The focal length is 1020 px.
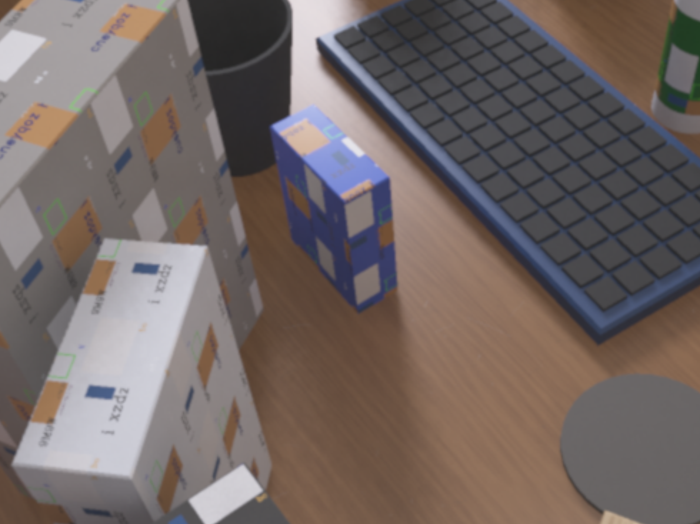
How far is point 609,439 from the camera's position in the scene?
501mm

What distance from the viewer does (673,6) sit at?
588mm

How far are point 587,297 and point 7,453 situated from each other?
0.303 m

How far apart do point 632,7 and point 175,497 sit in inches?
20.12

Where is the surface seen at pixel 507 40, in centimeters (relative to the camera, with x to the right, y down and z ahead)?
(10.5, -14.8, 68.3)

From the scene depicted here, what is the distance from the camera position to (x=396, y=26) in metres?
0.701

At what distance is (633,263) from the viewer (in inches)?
21.75

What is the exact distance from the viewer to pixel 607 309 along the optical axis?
0.538m

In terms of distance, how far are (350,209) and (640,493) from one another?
0.639 ft

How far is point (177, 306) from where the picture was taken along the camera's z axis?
1.187 ft

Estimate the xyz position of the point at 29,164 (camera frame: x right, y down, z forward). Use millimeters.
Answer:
(-110, -33, 352)

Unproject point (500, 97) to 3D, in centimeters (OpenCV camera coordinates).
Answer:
(9.5, -10.3, 64.4)

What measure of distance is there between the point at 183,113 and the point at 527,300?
22.9 cm

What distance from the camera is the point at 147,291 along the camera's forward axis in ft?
1.204

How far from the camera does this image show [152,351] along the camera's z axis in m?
0.350

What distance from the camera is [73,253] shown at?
1.274ft
